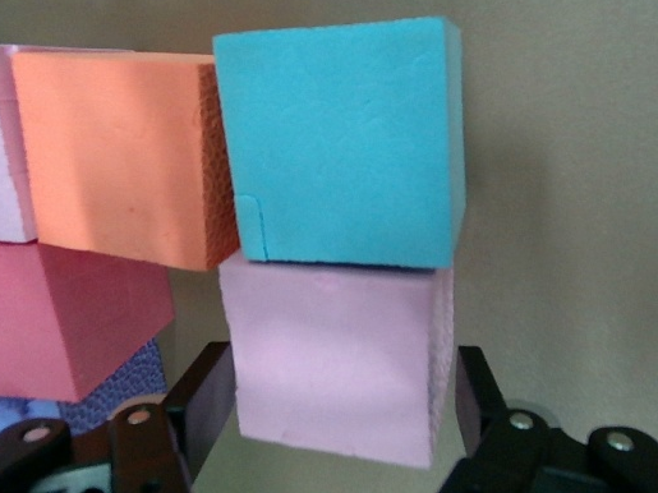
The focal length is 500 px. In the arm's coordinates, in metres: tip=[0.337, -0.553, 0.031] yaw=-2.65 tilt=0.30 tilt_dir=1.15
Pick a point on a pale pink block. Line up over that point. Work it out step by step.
Pale pink block: pixel (334, 360)
Going straight down, the gripper lands at: (344, 380)
Error right in the picture ≈ 0.005 m, after correcting for the viewing angle (in raw pixels, the point is left of the landing spot)
Error up in the picture ≈ 0.021 m
Picture right, in the arm's axes = (cos(yaw), sin(yaw)) = (cos(-2.65), sin(-2.65)) = (-0.882, -0.472)
Picture up, in the arm's axes = (-sin(yaw), cos(yaw)) = (0.472, -0.882)
Move = error right * picture right + error up * picture up = 0.005 * (-0.882, -0.472) + 0.021 * (0.472, -0.882) = (0.006, -0.021) m
Goal = tip + move = (0.337, -0.553) + (0.006, -0.021) = (0.343, -0.574) m
Distance to move = sqrt(0.006^2 + (-0.021)^2) = 0.022 m
Already lined up (within 0.02 m)? 0.022 >= 0.02, so no
